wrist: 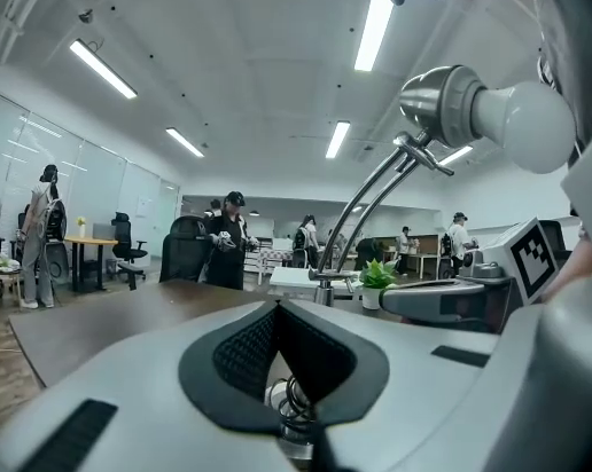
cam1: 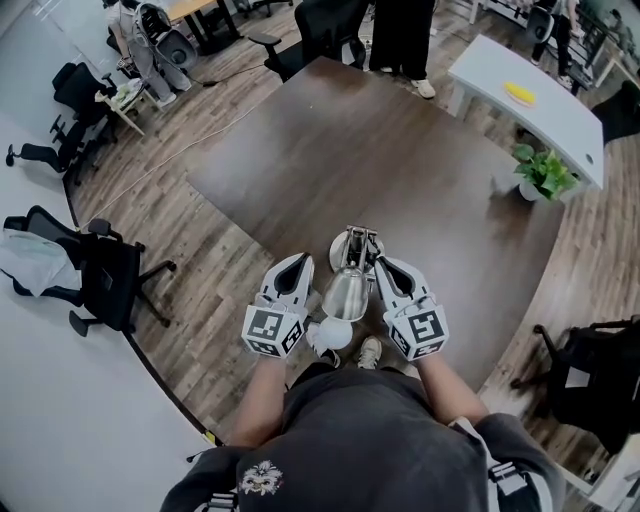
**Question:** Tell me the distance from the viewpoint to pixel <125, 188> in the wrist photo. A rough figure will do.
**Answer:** around 2.3 m

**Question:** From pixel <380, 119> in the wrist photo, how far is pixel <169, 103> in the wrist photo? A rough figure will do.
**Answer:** around 4.2 m

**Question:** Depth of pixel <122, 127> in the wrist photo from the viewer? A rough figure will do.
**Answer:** around 1.9 m

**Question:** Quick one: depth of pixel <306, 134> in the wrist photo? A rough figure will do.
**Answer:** around 3.7 m

